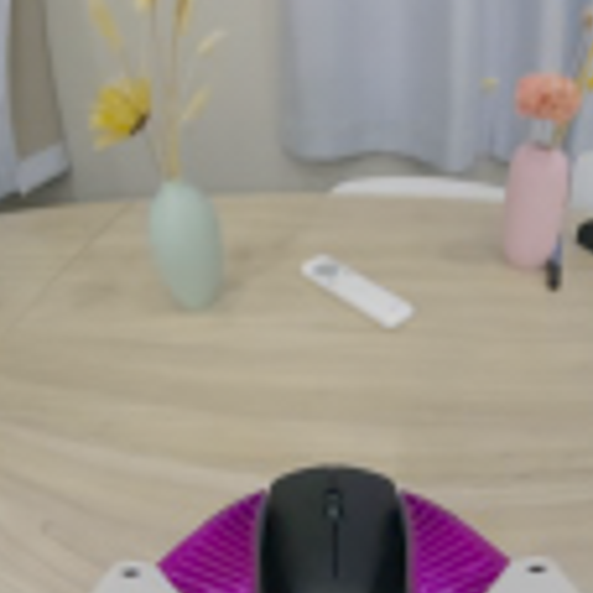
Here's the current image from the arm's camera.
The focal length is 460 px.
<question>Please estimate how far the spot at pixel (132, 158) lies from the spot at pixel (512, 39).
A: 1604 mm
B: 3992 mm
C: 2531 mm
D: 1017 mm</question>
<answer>D: 1017 mm</answer>
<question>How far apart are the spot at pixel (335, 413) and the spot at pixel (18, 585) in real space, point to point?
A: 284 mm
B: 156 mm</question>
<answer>A: 284 mm</answer>
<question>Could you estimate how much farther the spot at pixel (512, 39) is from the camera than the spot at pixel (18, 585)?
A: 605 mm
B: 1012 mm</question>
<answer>A: 605 mm</answer>
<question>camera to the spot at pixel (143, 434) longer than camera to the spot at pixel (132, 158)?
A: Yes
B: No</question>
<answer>B: No</answer>
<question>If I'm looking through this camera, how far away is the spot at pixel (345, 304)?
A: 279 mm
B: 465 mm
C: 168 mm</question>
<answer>B: 465 mm</answer>
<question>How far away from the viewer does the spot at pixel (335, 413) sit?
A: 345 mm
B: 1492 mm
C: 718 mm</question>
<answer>A: 345 mm</answer>
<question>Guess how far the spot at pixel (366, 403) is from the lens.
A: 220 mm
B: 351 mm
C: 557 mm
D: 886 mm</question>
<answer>B: 351 mm</answer>
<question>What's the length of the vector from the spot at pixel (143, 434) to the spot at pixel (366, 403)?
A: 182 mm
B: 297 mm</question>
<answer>A: 182 mm</answer>
